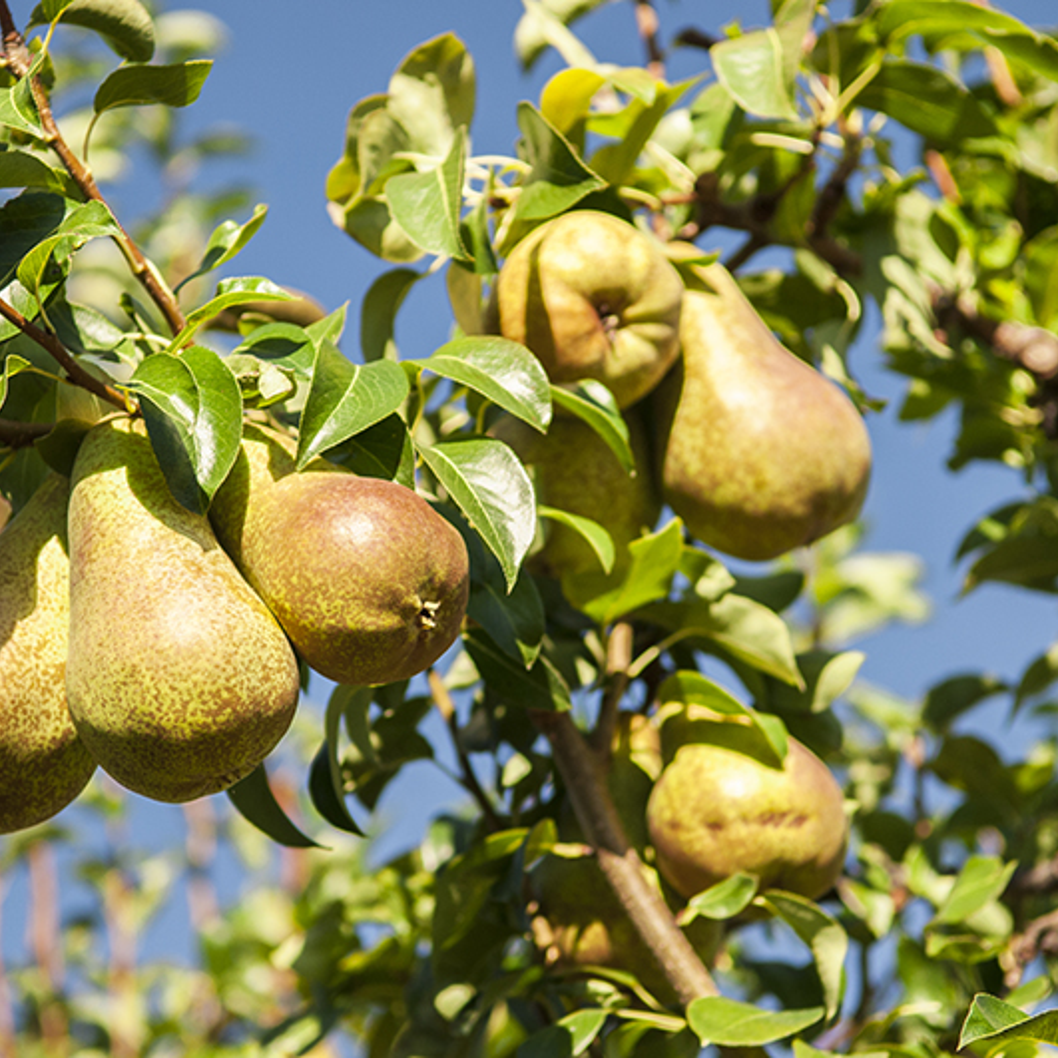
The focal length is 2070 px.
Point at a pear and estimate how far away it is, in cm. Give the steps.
Position in the image: (164, 632)
Opposite edges: (100, 425), (216, 792)
Size in pixels = sqrt((216 - 100)**2 + (792 - 425)**2) = 385 px
Real size ~ 11.5 cm
Distance from the camera = focal length * real size / size in pixels = 2070 * 11.5 / 385 = 61.8 cm
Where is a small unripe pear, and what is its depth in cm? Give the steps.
Position in the image: (357, 574)
Opposite edges: (256, 497), (449, 644)
Size in pixels = sqrt((449 - 256)**2 + (644 - 497)**2) = 243 px
Real size ~ 7.5 cm
Distance from the camera = focal length * real size / size in pixels = 2070 * 7.5 / 243 = 63.9 cm
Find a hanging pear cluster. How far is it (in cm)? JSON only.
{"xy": [156, 628], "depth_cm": 61.3}
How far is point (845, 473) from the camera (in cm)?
84.9
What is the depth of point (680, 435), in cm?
87.0
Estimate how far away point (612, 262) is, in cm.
79.9
